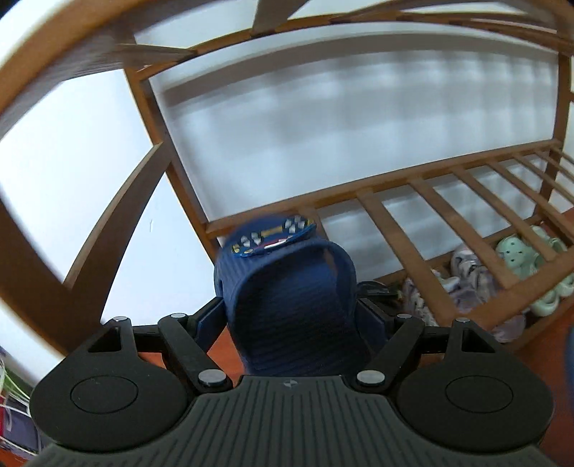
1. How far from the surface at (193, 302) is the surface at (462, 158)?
Between the surface at (462, 158) and the surface at (193, 302), the distance is 483 millimeters.
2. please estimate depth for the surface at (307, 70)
The surface at (307, 70) sits 238 millimeters from the camera.
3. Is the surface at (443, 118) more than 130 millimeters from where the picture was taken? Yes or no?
yes
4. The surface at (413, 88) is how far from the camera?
From the lens, the surface at (413, 88) is about 257 millimeters away.
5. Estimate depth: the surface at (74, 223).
Measured from the camera, the surface at (74, 223) is 302 millimeters away.
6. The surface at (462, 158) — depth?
Along the camera's viewing axis, the surface at (462, 158) is 316 millimeters out.
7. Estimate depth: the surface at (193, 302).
Along the camera's viewing axis, the surface at (193, 302) is 436 millimeters out.
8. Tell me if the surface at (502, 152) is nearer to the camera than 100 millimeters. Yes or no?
no
